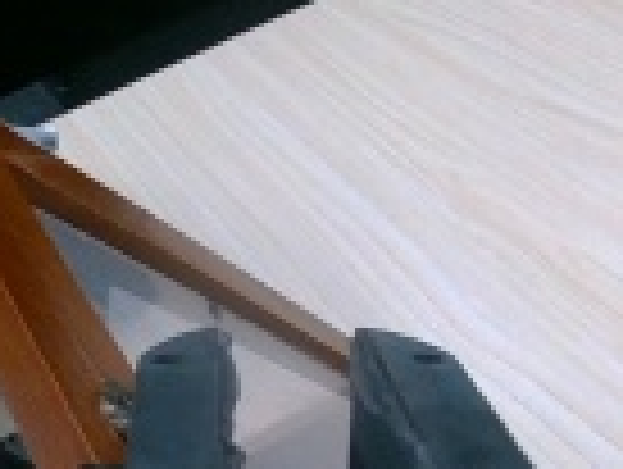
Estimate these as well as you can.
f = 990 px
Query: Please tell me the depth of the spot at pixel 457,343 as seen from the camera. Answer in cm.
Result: Around 40.6 centimeters.
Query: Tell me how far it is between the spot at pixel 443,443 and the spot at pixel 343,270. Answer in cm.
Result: About 36.1 centimeters apart.
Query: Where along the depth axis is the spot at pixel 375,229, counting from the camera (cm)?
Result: About 46.2 centimeters.
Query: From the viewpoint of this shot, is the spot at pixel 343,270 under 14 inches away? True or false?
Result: False.
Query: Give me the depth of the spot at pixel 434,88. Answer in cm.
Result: The spot at pixel 434,88 sits about 53.9 centimeters away.
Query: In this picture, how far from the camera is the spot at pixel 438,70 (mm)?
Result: I'd say 550 millimeters.
